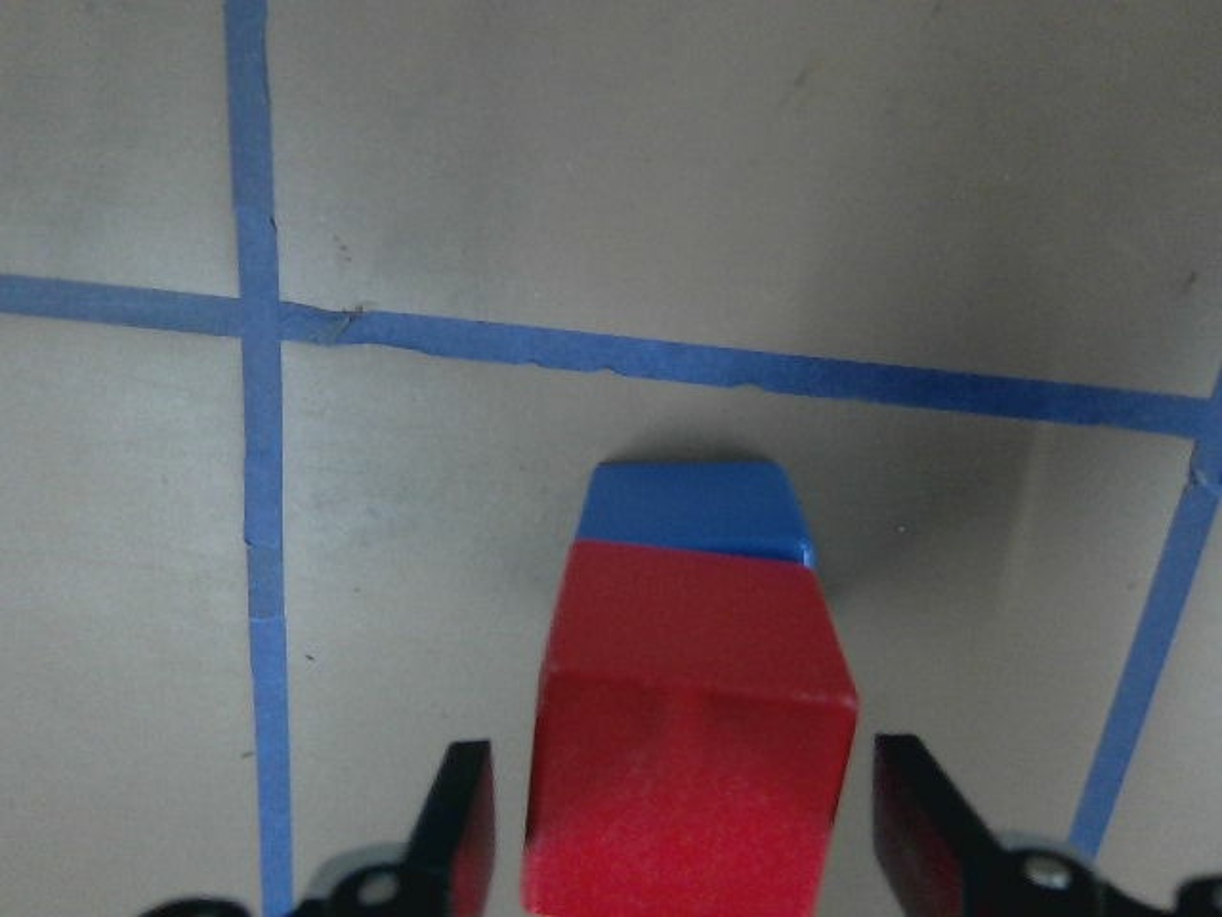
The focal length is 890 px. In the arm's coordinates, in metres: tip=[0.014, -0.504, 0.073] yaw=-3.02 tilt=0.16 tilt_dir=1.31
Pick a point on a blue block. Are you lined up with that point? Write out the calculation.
Blue block: pixel (722, 507)
Going straight down, the gripper lands at: (680, 778)
Offset right in the picture ≈ 0.010 m
Offset up in the picture ≈ 0.036 m
Picture right, in the arm's axes = (cos(yaw), sin(yaw)) = (cos(-3.02), sin(-3.02)) = (-0.993, -0.121)
Picture up, in the arm's axes = (-sin(yaw), cos(yaw)) = (0.121, -0.993)
Move = offset right × picture right + offset up × picture up = 0.010 × (-0.993, -0.121) + 0.036 × (0.121, -0.993) = (-0.006, -0.037) m
Target = tip + move = (0.014, -0.504) + (-0.006, -0.037) = (0.008, -0.541) m
Distance to move = √((-0.006)² + (-0.037)²) = 0.037 m
Lined up (within 0.02 m)? 0.037 ≥ 0.02, so no
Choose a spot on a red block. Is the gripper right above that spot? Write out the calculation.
Red block: pixel (697, 698)
Going straight down, the gripper lands at: (680, 778)
Offset right in the picture ≈ 0.002 m
Offset up in the picture ≈ 0.027 m
Picture right, in the arm's axes = (cos(yaw), sin(yaw)) = (cos(-3.02), sin(-3.02)) = (-0.993, -0.121)
Picture up, in the arm's axes = (-sin(yaw), cos(yaw)) = (0.121, -0.993)
Move = offset right × picture right + offset up × picture up = 0.002 × (-0.993, -0.121) + 0.027 × (0.121, -0.993) = (0.001, -0.027) m
Target = tip + move = (0.014, -0.504) + (0.001, -0.027) = (0.015, -0.531) m
Distance to move = √(0.001² + (-0.027)²) = 0.027 m
Lined up (within 0.02 m)? 0.027 ≥ 0.02, so no
